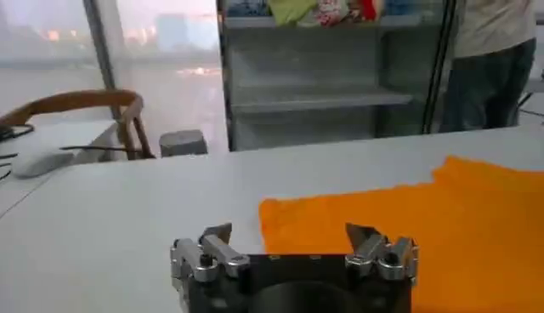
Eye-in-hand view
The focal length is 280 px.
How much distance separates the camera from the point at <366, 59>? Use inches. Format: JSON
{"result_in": 65.0}
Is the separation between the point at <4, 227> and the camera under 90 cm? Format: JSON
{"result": true}
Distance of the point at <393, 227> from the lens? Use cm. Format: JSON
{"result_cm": 37.2}
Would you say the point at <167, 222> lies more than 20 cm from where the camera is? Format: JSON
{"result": true}
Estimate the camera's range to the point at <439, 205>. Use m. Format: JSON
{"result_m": 0.415}
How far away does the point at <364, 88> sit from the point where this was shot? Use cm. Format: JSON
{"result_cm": 158.0}
